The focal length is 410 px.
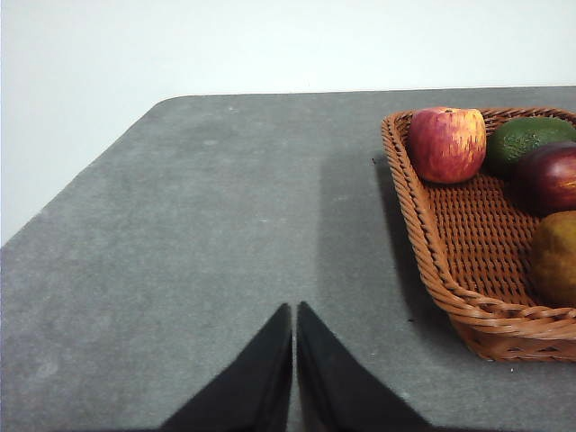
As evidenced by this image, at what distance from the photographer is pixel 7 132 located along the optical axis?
2.495ft

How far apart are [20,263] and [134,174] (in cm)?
16.3

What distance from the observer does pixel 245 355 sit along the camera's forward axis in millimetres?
90

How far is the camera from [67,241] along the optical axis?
359 millimetres

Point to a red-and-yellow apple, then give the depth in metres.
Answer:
(447, 145), 0.358 metres

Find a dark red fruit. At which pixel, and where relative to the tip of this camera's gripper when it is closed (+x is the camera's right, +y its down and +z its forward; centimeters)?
[551, 175], offset (19.6, -6.1, 19.3)

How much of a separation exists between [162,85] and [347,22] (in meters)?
0.327

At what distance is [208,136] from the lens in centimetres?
55.9

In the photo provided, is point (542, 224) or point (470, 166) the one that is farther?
point (470, 166)

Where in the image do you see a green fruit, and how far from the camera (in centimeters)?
(526,137), 36.7 centimeters

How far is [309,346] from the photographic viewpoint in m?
0.094

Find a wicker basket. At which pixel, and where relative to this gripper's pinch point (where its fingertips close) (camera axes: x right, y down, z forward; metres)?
[416, 226], offset (0.076, -0.023, 0.138)

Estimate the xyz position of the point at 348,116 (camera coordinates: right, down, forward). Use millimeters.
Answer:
(80, -148, 606)

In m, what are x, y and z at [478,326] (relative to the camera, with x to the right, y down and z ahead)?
(0.087, 0.052, 0.195)

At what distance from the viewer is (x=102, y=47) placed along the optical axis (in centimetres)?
68.0

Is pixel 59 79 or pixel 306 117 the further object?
pixel 59 79

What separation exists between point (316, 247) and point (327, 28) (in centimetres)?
45.6

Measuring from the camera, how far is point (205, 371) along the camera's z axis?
242 millimetres

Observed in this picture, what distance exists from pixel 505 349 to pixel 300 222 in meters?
0.197

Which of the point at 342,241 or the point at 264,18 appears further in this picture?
the point at 264,18

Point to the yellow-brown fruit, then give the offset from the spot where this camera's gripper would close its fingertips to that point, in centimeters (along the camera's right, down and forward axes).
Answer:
[553,257], offset (15.5, -0.5, 12.4)

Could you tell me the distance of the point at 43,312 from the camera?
11.30 inches
